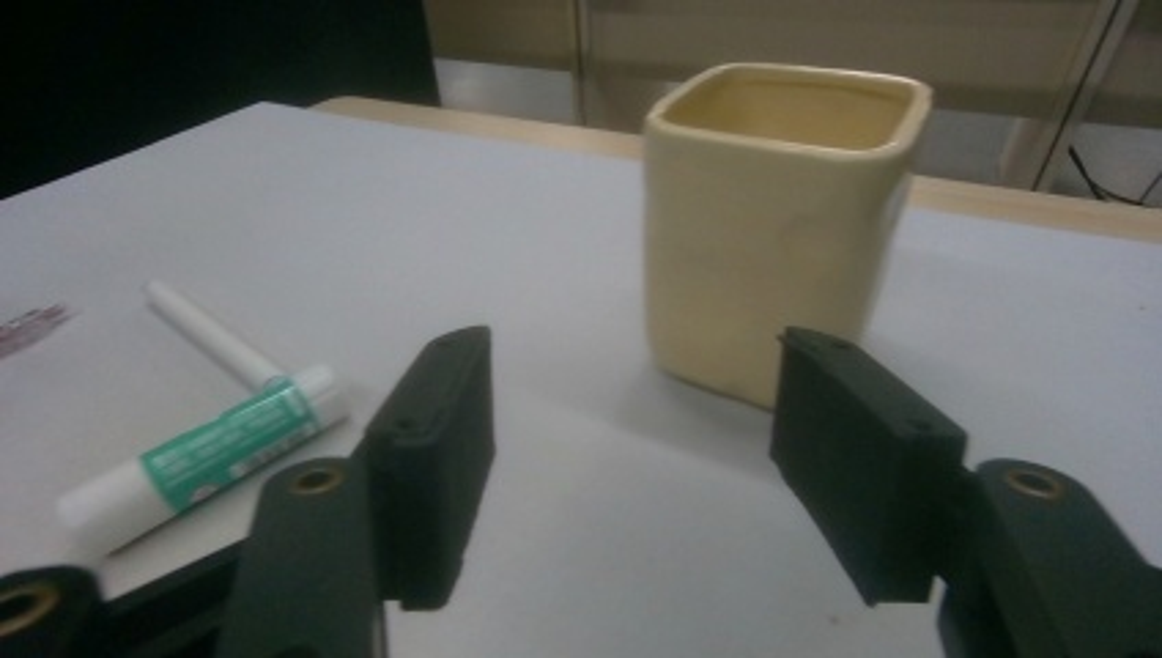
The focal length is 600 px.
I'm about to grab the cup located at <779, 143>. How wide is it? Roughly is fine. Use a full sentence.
In reality, the cup located at <779, 143> is 8 cm wide.
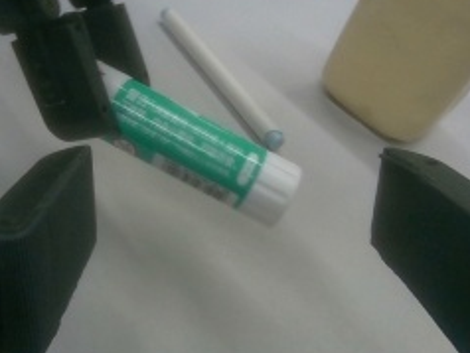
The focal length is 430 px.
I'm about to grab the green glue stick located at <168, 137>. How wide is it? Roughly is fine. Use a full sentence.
In reality, the green glue stick located at <168, 137> is 2 cm wide.
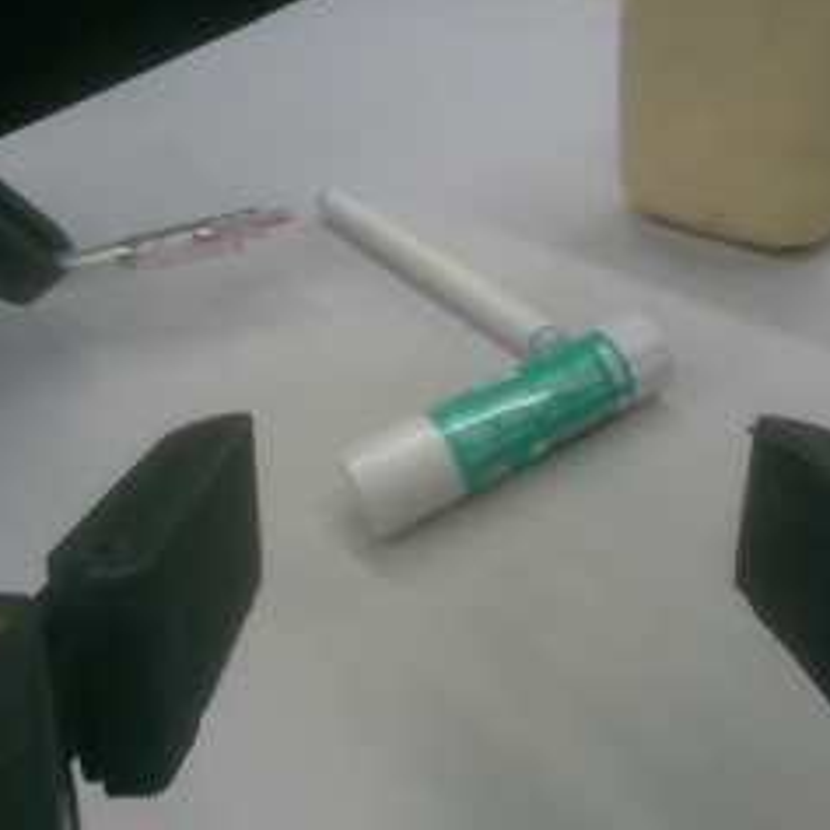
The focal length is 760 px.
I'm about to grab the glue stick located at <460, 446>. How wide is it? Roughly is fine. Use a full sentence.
In reality, the glue stick located at <460, 446> is 2 cm wide.
